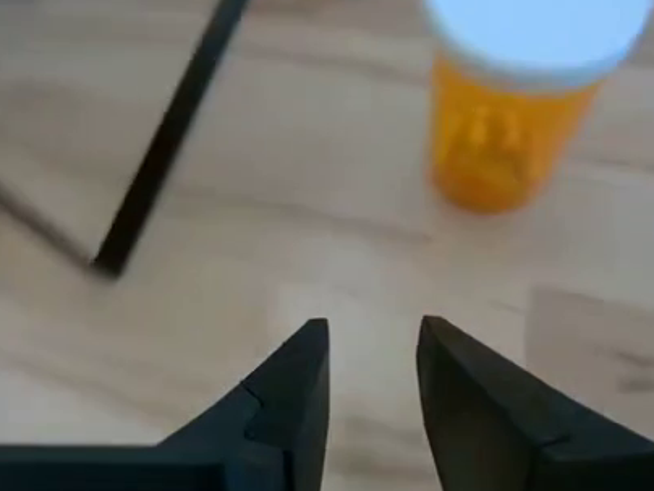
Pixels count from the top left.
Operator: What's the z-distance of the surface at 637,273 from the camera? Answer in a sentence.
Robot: In camera coordinates, the surface at 637,273 has a depth of 6.1in.
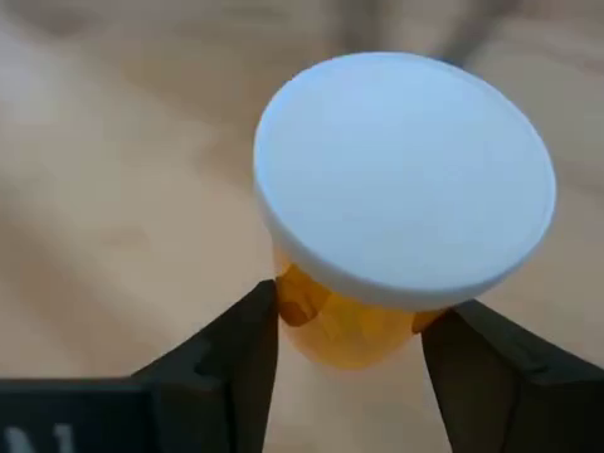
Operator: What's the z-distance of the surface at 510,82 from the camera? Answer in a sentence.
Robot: In camera coordinates, the surface at 510,82 has a depth of 7.5in.
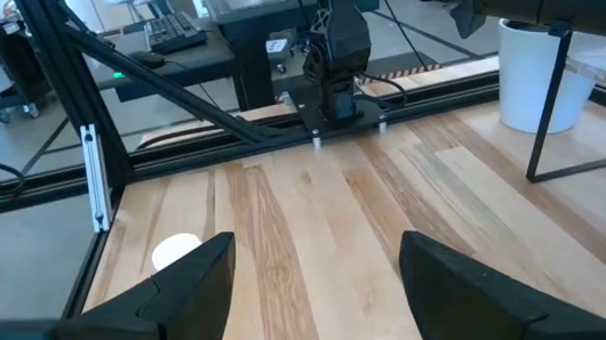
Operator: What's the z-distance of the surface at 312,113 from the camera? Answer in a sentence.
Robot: In camera coordinates, the surface at 312,113 has a depth of 24.6in.
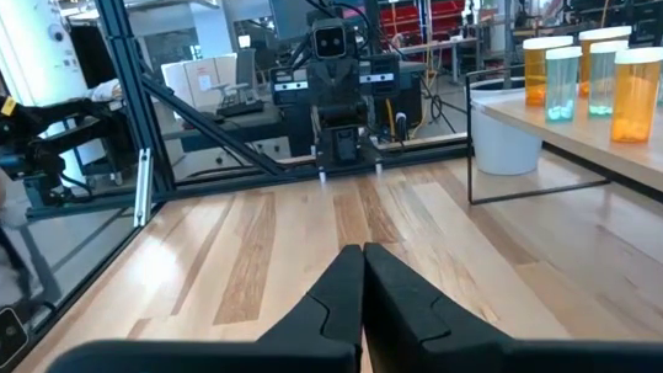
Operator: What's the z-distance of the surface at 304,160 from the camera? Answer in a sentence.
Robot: In camera coordinates, the surface at 304,160 has a depth of 33.7in.
